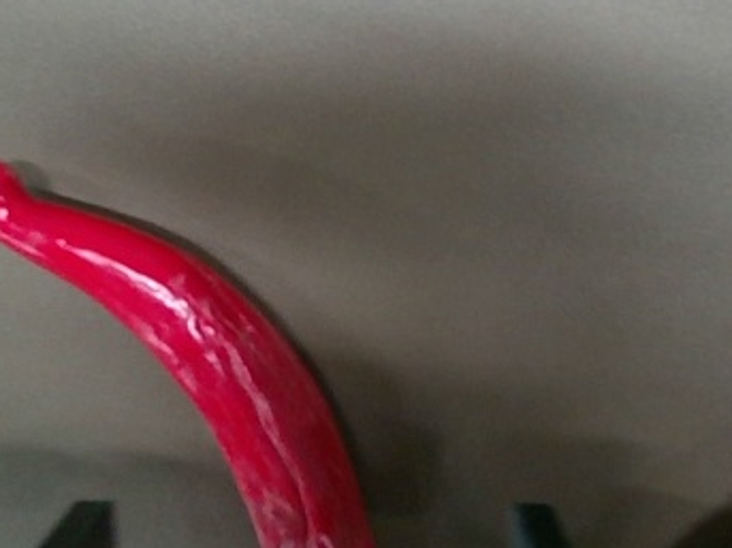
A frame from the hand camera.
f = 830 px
[INFO] the red chili pepper L/R of the fingertips: left
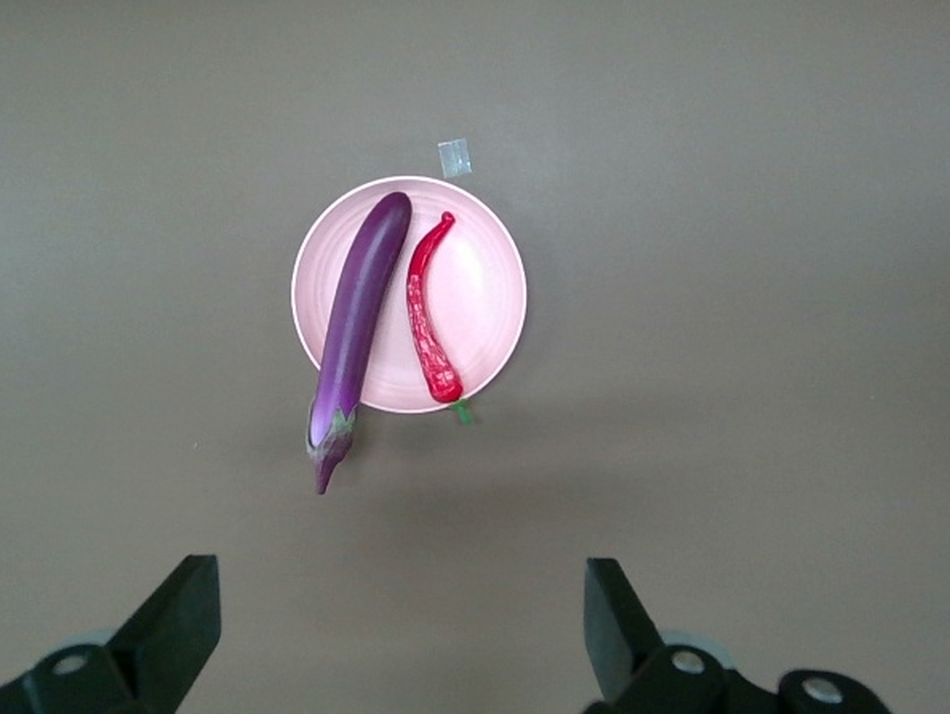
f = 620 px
[INFO] the purple eggplant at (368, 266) L/R of the fingertips: left
